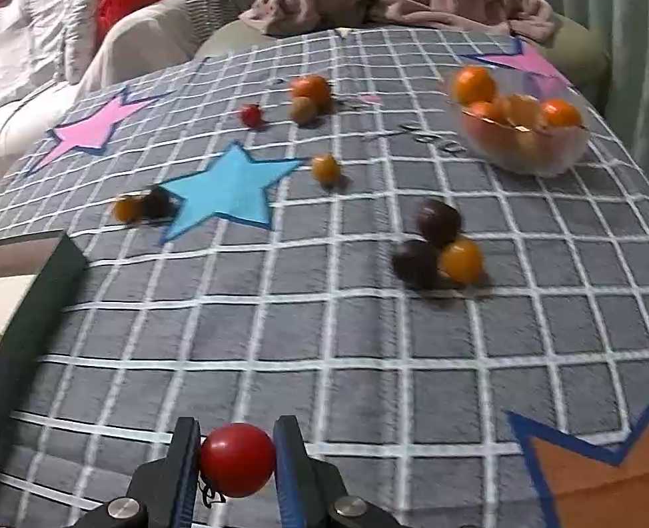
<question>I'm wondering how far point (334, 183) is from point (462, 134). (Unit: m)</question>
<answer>roughly 0.110 m</answer>
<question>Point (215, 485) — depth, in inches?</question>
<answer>It's 3.9 in away.</answer>
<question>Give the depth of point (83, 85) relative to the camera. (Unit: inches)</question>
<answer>Its depth is about 36.9 in.</answer>
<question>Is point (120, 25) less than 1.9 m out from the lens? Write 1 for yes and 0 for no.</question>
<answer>1</answer>
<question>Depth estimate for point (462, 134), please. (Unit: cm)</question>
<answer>Point (462, 134) sits about 29.7 cm away.</answer>
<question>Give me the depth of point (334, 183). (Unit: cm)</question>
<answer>It's 29.9 cm away.</answer>
